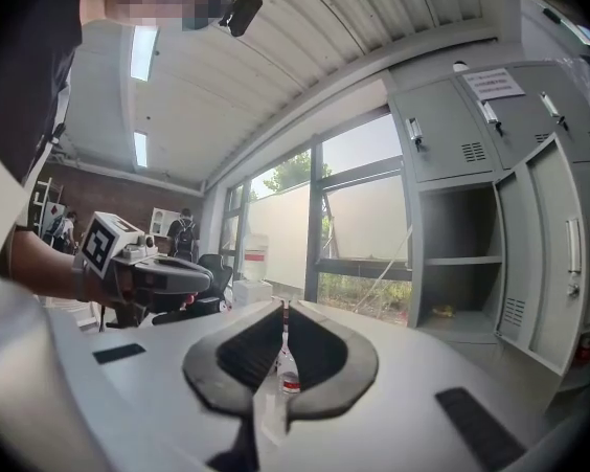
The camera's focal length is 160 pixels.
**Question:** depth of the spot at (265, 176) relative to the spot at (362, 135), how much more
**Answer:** 1.18m.

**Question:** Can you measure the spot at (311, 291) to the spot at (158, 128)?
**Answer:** 3.13m.

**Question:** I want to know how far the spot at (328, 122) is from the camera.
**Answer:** 1.52m.

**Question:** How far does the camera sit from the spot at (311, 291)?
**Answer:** 1.58m.

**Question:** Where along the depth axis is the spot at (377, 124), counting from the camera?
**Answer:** 1.26m.

